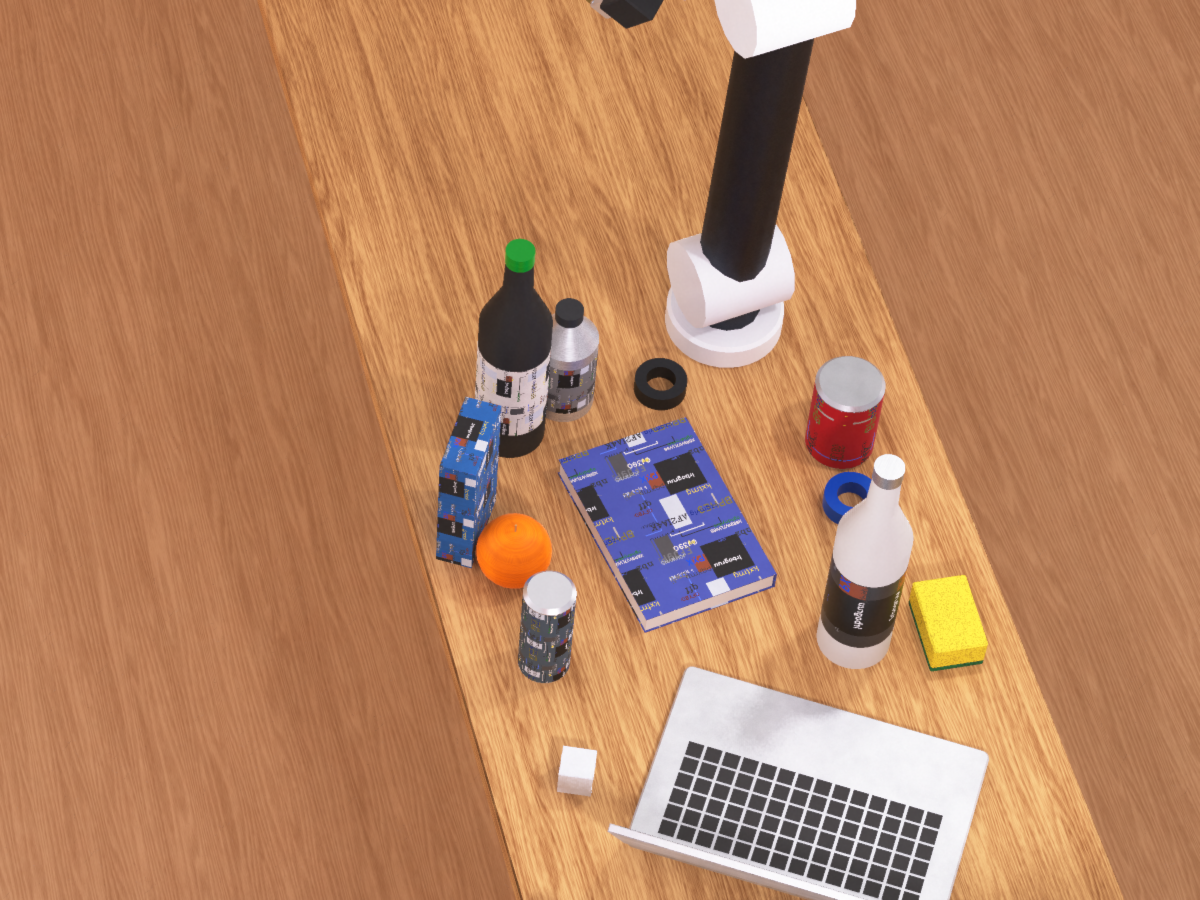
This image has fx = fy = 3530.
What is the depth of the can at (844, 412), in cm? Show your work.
True size ≈ 12.5 cm
Endpoints: (834, 468), (855, 357)
Size in pixels = √((855 - 834)² + (468 - 357)²) = 113 px
Depth = focal length · true size / size in pixels = 3530 · 12.5 / 113 = 390.5 cm
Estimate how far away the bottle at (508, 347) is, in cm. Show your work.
True size ≈ 7.4 cm
Endpoints: (478, 345), (550, 351)
Size in pixels = √((550 - 478)² + (351 - 345)²) = 72 px
Depth = focal length · true size / size in pixels = 3530 · 7.4 / 72 = 362.8 cm
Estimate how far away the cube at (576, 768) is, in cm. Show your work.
True size ≈ 4.4 cm
Endpoints: (573, 793), (580, 748)
Size in pixels = √((580 - 573)² + (793 - 748)²) = 46 px
Depth = focal length · true size / size in pixels = 3530 · 4.4 / 46 = 337.7 cm
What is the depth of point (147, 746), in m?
4.34
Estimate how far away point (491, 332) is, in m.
3.59
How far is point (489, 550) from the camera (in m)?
3.60
